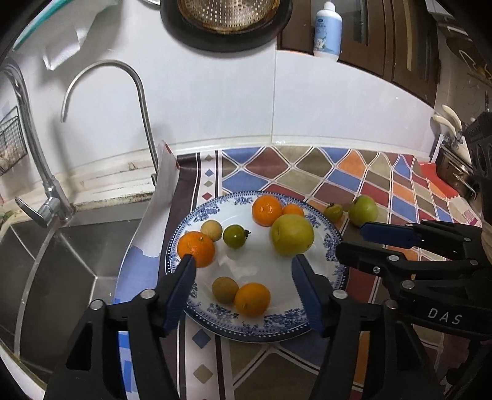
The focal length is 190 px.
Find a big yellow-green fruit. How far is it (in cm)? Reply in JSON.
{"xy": [292, 234], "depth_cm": 19.6}
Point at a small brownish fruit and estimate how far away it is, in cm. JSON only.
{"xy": [225, 288], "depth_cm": 16.9}
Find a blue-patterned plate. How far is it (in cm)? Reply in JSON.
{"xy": [325, 237], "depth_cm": 23.4}
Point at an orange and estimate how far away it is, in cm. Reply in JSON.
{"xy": [252, 299], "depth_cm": 15.0}
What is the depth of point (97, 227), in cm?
28.5
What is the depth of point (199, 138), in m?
0.36
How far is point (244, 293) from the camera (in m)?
0.15
